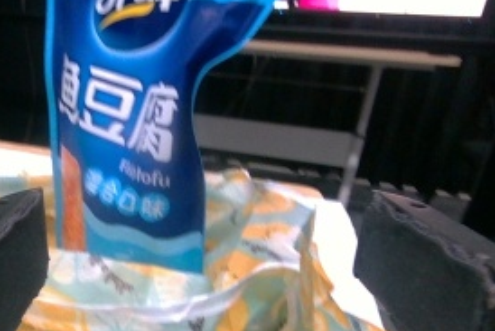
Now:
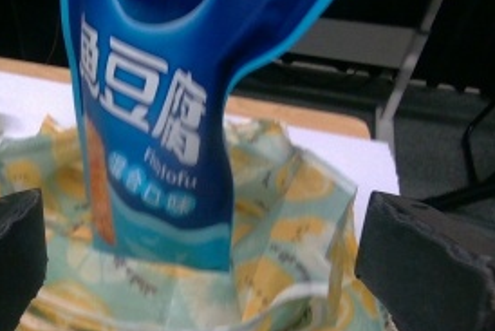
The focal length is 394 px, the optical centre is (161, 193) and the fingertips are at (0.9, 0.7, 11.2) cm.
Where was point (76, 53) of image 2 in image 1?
[56, 92]
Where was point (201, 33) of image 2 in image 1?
[172, 49]
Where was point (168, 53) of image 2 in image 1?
[143, 73]
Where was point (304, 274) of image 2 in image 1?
[276, 257]
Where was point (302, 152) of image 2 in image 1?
[264, 185]
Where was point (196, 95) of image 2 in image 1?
[168, 94]
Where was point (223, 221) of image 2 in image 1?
[195, 230]
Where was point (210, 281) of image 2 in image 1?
[186, 279]
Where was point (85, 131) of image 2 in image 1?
[61, 167]
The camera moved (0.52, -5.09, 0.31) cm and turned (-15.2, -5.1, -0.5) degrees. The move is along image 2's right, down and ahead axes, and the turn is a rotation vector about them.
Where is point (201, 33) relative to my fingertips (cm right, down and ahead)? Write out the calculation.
Match in image 1: (172, 49)
Lens distortion: small
Without the rotation = (172, 49) rotated by (15.2, 5.1, 0.5) degrees = (214, -87)
Shift in y = -87 - 33 = -120 px
Pixels from centre = -87 - 193 = -280 px
Depth = (focal length * move down - pixels from centre * move ahead) / shift = (394 * (-5.09) - (-280) * 0.31) / (-120) = (-2005.46 - (-86.8)) / (-120) = -1918.66 / (-120) = 16.0 cm
Right of the camera = (x - centre x) * depth / focal length = (201 - 161) * 16.0 / 394 = 1.6 cm
Down from the camera = (y - centre y) * depth / focal length = (33 - 193) * 16.0 / 394 = -6.5 cm
From the fingertips = (right, down, depth) - fingertips = (1.6, -6.5, 16.0) - (0.9, 0.7, 11.2) = (0.7, -7.2, 4.8) cm
Between the fingers? no
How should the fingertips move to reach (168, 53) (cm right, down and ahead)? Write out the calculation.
Match in image 1: (143, 73)
Lens distortion: small
Without the rotation = (143, 73) rotated by (15.2, 5.1, 0.5) degrees = (180, -55)
Shift in y = -55 - 53 = -108 px
Pixels from centre = -55 - 193 = -248 px
Depth = (focal length * move down - pixels from centre * move ahead) / shift = (394 * (-5.09) - (-248) * 0.31) / (-108) = (-2005.46 - (-76.88)) / (-108) = -1928.58 / (-108) = 17.9 cm
Right of the camera = (x - centre x) * depth / focal length = (168 - 161) * 17.9 / 394 = 0.3 cm
Down from the camera = (y - centre y) * depth / focal length = (53 - 193) * 17.9 / 394 = -6.4 cm
From the fingertips = (right, down, depth) - fingertips = (0.3, -6.4, 17.9) - (0.9, 0.7, 11.2) = (-0.6, -7.1, 6.7) cm
Between the fingers? no
